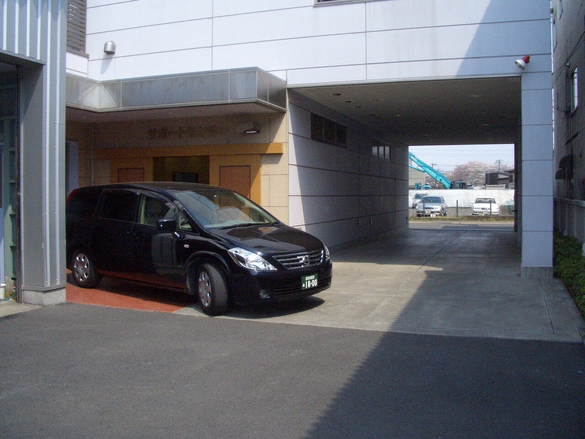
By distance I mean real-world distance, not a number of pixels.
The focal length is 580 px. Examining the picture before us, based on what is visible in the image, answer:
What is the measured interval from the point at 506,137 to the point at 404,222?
17.8 feet

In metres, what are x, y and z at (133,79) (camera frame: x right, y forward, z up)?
(-3.26, 11.97, 2.86)

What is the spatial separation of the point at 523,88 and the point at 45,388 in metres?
9.17

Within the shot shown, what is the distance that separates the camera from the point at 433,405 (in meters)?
4.58

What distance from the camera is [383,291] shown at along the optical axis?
31.6 ft

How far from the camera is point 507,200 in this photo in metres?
44.8

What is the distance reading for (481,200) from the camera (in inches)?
1602

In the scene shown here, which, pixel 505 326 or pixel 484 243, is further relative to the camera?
pixel 484 243

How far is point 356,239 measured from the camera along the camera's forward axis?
17.1 metres

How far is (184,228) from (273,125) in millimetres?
4692

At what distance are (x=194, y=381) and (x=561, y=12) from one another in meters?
17.1

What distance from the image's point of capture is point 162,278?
8.45 meters

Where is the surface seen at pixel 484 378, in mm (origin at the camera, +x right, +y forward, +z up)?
(1718, 5238, -1423)

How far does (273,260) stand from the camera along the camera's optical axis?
7.55 m

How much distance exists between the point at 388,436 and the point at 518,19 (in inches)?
351

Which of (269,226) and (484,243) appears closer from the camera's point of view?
(269,226)

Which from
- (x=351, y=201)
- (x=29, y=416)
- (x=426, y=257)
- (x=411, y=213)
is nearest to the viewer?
(x=29, y=416)

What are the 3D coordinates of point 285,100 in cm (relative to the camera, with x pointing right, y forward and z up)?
(-14, 1216, 248)

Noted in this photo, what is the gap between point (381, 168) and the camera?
67.9 feet

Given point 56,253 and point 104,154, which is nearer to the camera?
point 56,253

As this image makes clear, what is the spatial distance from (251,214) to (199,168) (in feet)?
18.9

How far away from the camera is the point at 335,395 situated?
484 cm

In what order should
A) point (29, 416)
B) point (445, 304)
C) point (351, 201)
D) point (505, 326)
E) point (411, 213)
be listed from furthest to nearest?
point (411, 213)
point (351, 201)
point (445, 304)
point (505, 326)
point (29, 416)
